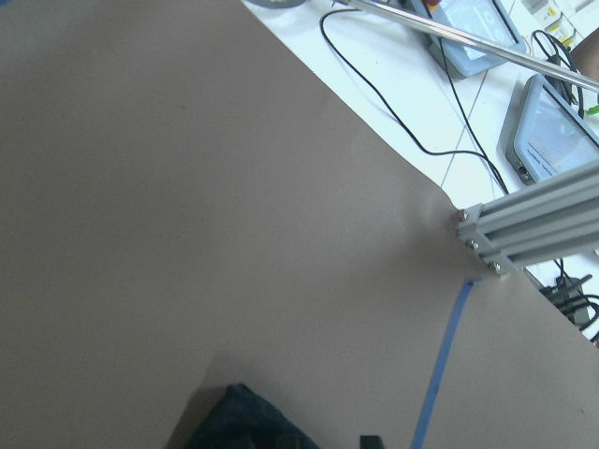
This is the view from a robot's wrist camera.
Q: Guess how far pixel <124, 262> is from the lens.
A: 25.6 cm
Q: Can you tell how far pixel <161, 193> is from the camera?
A: 28.0 cm
Q: Distance of pixel <193, 261> from the lens?
A: 27.6 cm
Q: How far is pixel <233, 220> from where the picture was taken?
A: 30.0 cm
